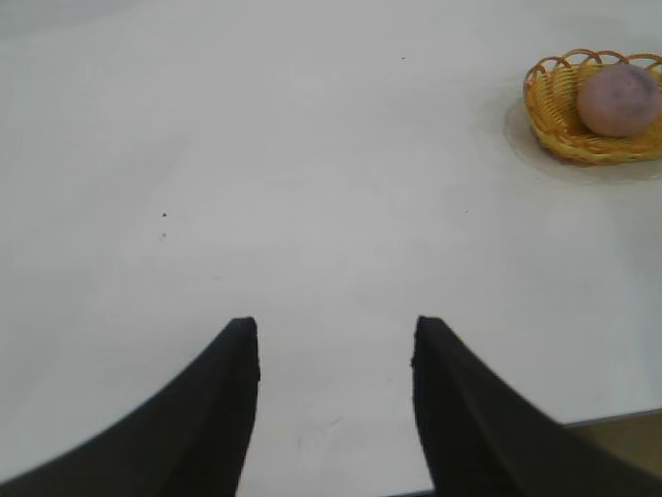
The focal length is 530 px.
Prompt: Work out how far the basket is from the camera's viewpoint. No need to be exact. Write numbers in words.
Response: Eighteen inches

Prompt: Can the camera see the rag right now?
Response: No

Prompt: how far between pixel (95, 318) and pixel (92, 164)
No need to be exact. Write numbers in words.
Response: Six inches

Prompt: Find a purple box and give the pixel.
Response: Not in the image

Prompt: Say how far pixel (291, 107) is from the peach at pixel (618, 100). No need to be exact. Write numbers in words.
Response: Eleven inches

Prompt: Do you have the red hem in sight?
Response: No

